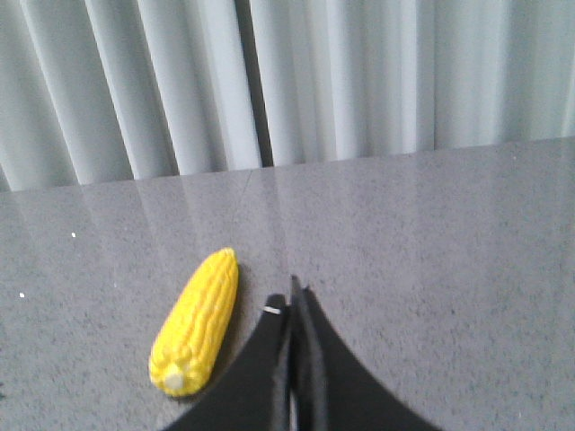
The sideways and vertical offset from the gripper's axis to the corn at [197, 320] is 72 mm to the left and 134 mm down.
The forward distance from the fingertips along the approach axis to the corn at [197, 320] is 194 mm.
